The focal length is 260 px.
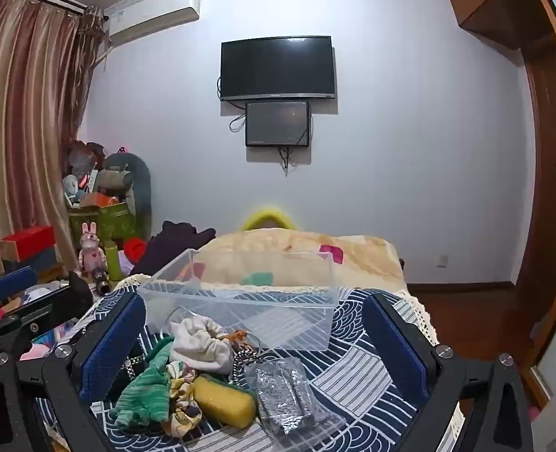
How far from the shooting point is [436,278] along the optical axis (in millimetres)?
1651

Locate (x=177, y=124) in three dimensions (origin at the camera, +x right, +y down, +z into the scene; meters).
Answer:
(-0.700, -0.720, 1.637)

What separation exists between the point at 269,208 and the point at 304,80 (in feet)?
2.799

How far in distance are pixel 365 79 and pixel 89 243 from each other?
5.891 ft

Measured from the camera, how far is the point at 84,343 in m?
0.062

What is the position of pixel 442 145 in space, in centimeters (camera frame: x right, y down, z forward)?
(111.2, -52.7, 141.9)

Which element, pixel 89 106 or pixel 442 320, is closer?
pixel 442 320

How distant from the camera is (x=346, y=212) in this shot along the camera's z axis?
5.367 feet

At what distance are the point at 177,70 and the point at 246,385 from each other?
1955 millimetres

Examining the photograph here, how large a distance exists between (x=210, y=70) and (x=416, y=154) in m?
1.481

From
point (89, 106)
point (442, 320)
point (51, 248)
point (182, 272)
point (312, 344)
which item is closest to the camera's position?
point (312, 344)

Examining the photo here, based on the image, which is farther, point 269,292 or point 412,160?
point 412,160

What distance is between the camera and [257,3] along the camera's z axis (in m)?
1.335

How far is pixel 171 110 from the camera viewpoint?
161.5cm

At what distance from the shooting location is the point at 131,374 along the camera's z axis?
0.214 m

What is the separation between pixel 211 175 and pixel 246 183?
0.824ft

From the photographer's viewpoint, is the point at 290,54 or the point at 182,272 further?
the point at 290,54

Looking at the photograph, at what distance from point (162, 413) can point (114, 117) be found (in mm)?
2213

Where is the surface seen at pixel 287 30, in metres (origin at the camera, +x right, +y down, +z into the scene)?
(0.098, -1.296, 1.375)

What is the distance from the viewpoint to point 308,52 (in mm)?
1350

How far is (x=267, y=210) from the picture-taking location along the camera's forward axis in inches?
66.58

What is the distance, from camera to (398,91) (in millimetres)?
1382

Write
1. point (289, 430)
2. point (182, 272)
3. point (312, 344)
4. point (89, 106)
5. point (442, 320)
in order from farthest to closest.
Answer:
point (89, 106)
point (442, 320)
point (182, 272)
point (312, 344)
point (289, 430)
